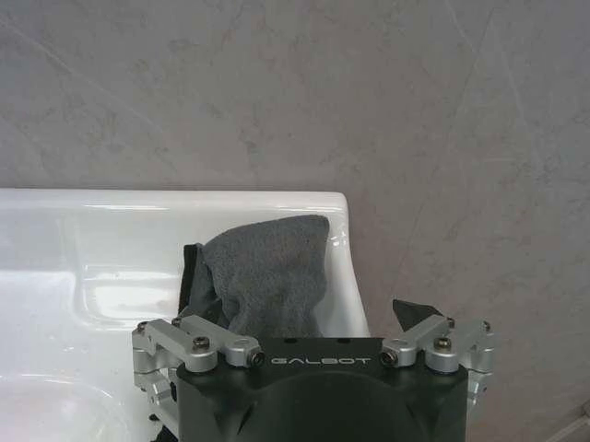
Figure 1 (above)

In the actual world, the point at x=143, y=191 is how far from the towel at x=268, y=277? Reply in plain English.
Taking depth into account, the point at x=143, y=191 and the towel at x=268, y=277 are 4.7 inches apart.

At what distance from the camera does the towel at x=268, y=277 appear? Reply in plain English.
The distance between the lens and the towel at x=268, y=277 is 8.6 inches.

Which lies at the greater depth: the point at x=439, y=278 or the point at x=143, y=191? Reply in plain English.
Of the point at x=439, y=278 and the point at x=143, y=191, the more distant from the viewpoint is the point at x=439, y=278.

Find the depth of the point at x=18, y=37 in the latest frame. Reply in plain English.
The camera is separated from the point at x=18, y=37 in the latest frame by 7.6 inches.

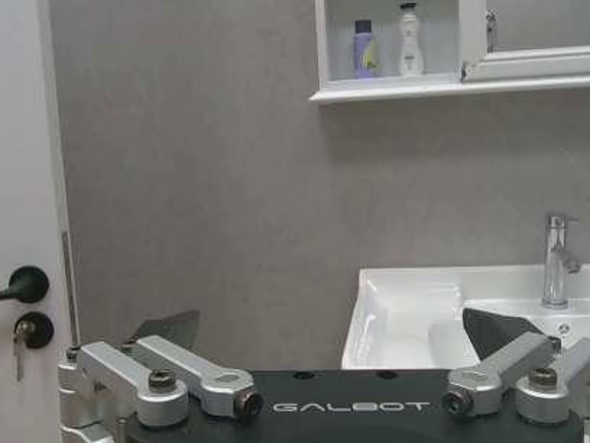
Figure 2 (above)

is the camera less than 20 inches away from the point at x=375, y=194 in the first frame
Yes

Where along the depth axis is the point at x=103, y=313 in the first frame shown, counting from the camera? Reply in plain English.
The point at x=103, y=313 in the first frame shown is at a depth of 9.9 inches.

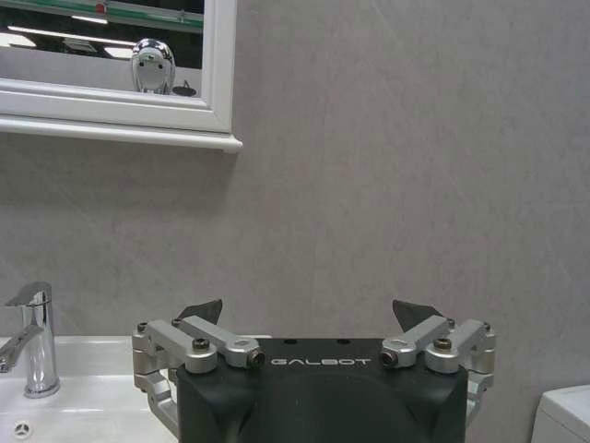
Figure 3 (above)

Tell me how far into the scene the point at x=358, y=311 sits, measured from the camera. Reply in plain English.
From the look of it, the point at x=358, y=311 is 28.9 inches from the camera.

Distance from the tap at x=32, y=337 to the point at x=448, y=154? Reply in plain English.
The segment joining the point at x=448, y=154 and the tap at x=32, y=337 has a length of 31.5 inches.

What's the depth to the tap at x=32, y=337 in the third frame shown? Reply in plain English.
From where the picture was taken, the tap at x=32, y=337 in the third frame shown is about 21.2 inches away.

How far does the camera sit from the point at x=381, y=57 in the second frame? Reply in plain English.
The camera depth at the point at x=381, y=57 in the second frame is 25.7 inches.

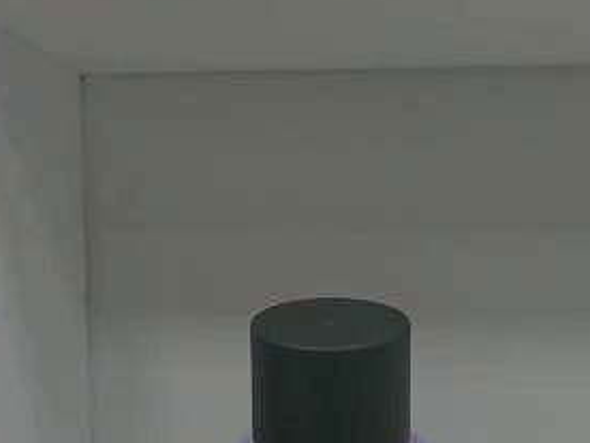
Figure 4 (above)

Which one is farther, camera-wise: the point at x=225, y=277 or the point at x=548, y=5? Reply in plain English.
Between the point at x=225, y=277 and the point at x=548, y=5, the greater distance from the camera belongs to the point at x=225, y=277.

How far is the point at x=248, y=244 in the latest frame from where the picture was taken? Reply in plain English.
Measured from the camera, the point at x=248, y=244 in the latest frame is 10.6 inches away.

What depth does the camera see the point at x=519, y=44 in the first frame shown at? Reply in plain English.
From the look of it, the point at x=519, y=44 in the first frame shown is 8.3 inches from the camera.

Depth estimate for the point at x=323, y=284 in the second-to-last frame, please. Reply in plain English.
From the look of it, the point at x=323, y=284 in the second-to-last frame is 28.1 inches from the camera.

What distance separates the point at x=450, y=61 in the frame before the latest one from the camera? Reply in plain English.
The point at x=450, y=61 in the frame before the latest one has a depth from the camera of 26.9 inches.

